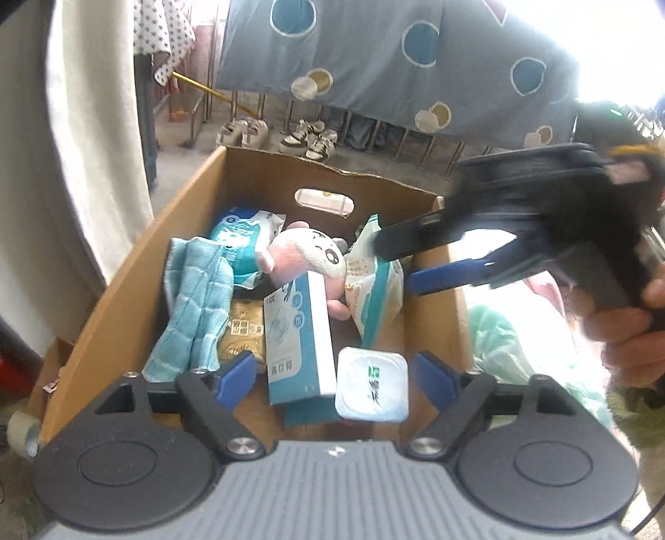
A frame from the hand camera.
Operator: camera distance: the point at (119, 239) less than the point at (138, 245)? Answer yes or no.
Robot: no
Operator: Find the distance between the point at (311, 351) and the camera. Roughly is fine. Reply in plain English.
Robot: Looks like 23 centimetres.
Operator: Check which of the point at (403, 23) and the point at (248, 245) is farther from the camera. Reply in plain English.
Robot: The point at (403, 23) is the farther one.
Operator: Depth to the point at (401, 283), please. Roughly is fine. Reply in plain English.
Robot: I'd say 29 centimetres.
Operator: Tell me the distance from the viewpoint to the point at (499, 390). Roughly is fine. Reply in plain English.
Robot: That's 8 centimetres.
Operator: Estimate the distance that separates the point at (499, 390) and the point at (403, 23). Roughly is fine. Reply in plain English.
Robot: I get 141 centimetres.
